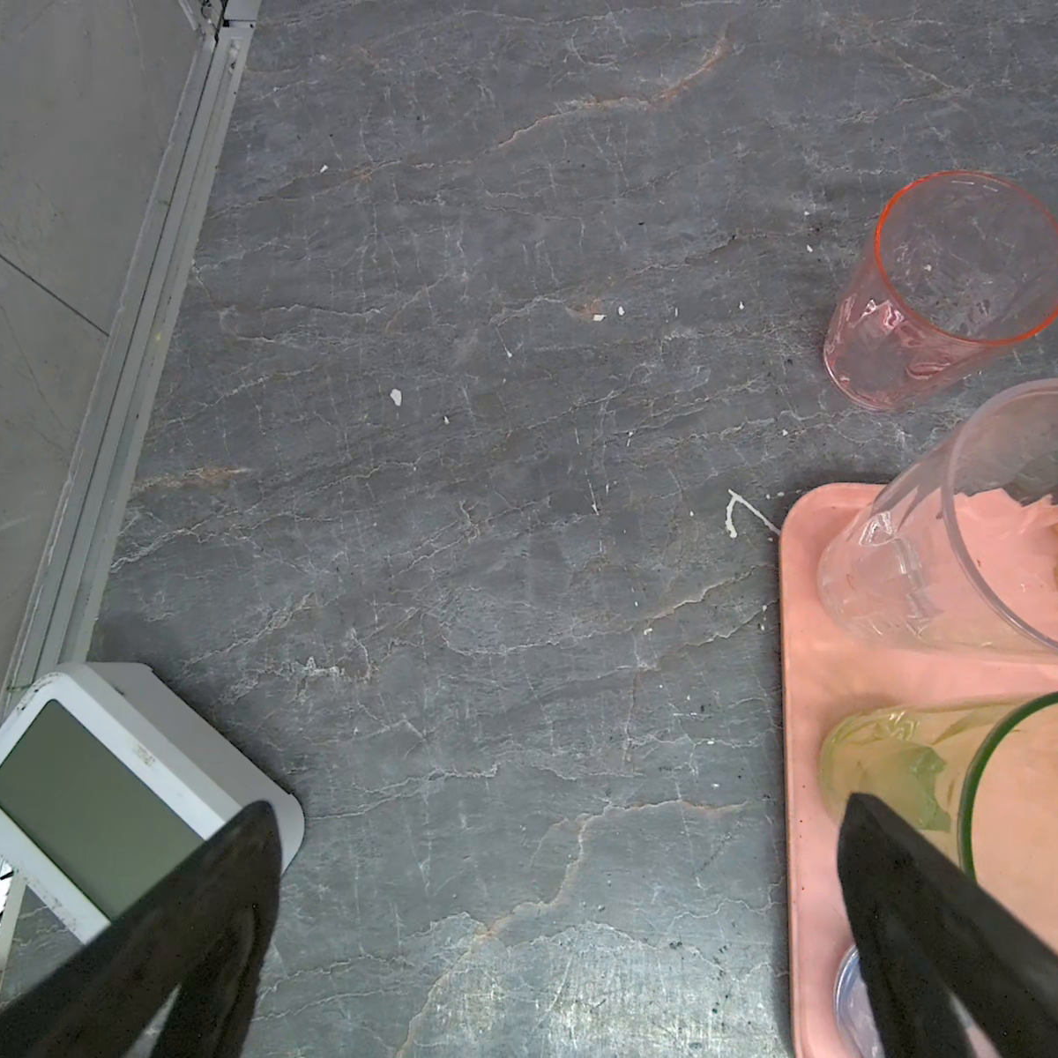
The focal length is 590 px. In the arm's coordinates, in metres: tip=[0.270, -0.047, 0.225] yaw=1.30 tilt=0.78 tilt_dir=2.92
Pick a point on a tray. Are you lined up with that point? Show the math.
Tray: at (847, 677)
Where the gripper would land if lowered vertically: (576, 753)
Gap right in the picture ≈ 0.138 m
Gap up in the picture ≈ 0.033 m
Picture right, in the arm's axes = (cos(yaw), sin(yaw)) = (cos(1.30), sin(1.30)) = (0.267, 0.964)
Picture up, in the arm's axes = (-sin(yaw), cos(yaw)) = (-0.964, 0.267)
Move = gap right × picture right + gap up × picture up = 0.138 × (0.267, 0.964) + 0.033 × (-0.964, 0.267) = (0.005, 0.142) m
Goal = tip + move = (0.270, -0.047) + (0.005, 0.142) = (0.275, 0.095) m
Length of the move = √(0.005² + 0.142²) = 0.142 m
Lined up (within 0.02 m)? 0.142 ≥ 0.02, so no
